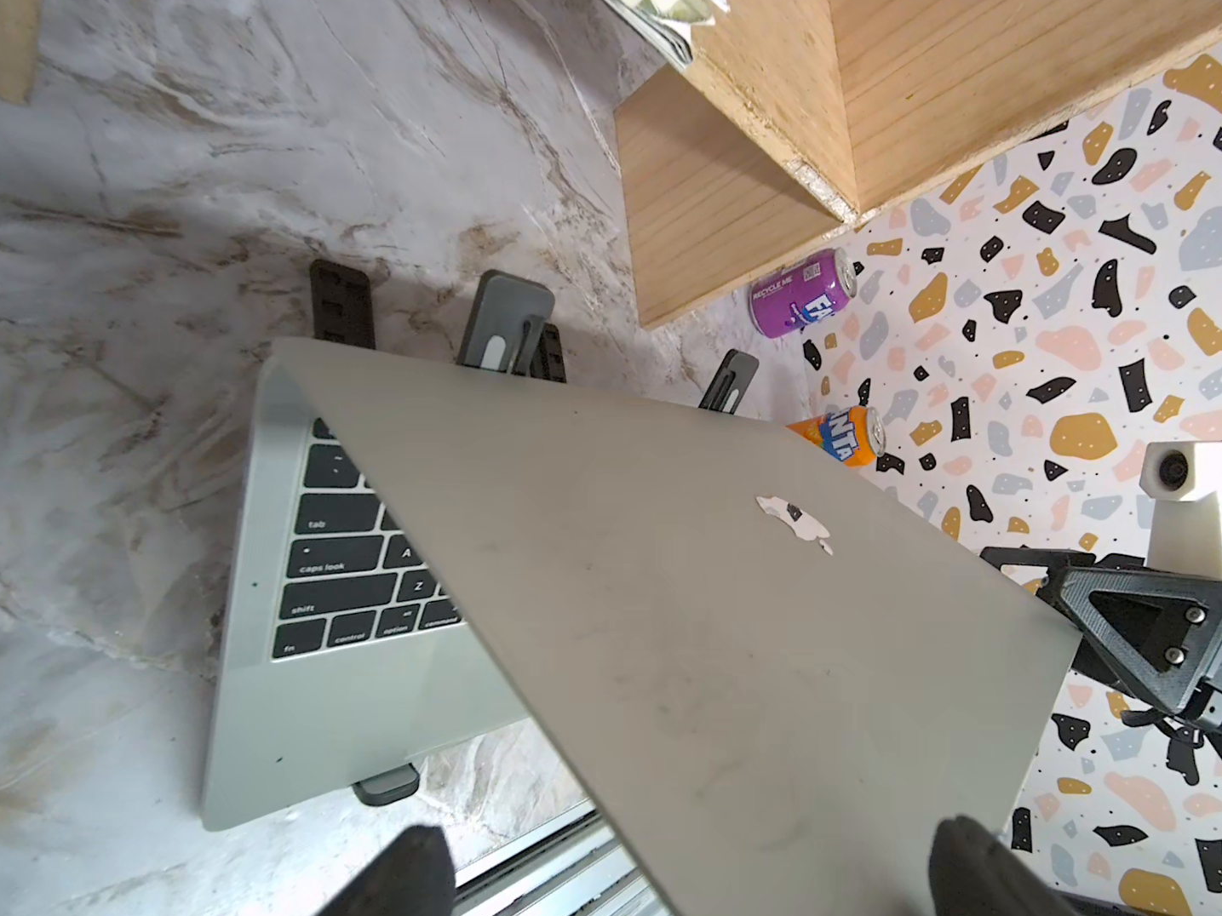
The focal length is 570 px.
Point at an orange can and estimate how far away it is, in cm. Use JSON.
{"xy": [850, 432], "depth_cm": 63.1}
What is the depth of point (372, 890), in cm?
7.4
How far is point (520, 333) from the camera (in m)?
0.219
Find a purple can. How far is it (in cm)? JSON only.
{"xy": [810, 290], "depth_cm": 63.5}
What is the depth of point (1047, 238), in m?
0.678
